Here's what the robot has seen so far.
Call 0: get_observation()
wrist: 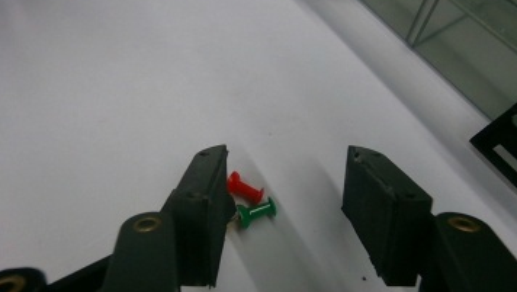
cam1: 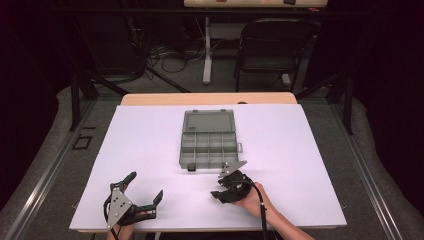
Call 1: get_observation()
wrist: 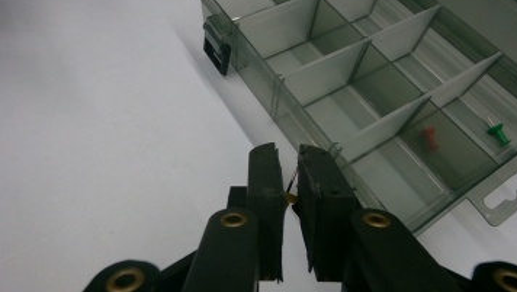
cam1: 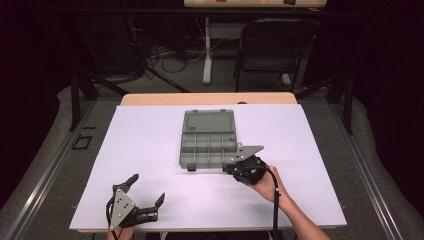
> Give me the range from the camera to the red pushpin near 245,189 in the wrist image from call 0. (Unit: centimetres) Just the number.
11.5
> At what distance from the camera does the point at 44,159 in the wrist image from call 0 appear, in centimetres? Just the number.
13.3
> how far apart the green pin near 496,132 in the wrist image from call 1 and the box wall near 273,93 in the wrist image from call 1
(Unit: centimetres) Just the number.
14.8
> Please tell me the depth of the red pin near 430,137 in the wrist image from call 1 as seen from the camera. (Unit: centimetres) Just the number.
17.7
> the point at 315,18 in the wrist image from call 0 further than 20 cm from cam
No
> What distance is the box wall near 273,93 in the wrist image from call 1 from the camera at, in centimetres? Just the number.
18.0
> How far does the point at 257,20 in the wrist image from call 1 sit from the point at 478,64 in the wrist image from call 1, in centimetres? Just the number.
13.0
